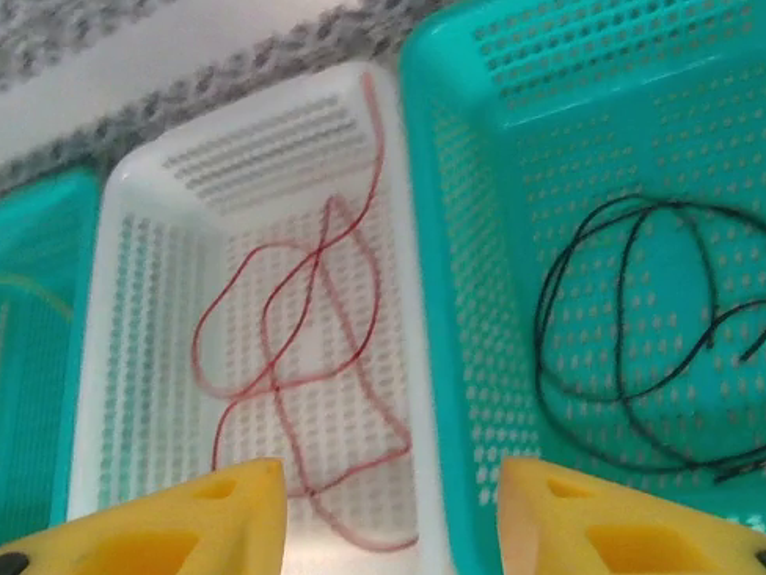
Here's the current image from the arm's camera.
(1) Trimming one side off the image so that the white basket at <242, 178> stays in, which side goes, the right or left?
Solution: right
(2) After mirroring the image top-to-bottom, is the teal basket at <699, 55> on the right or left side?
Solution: right
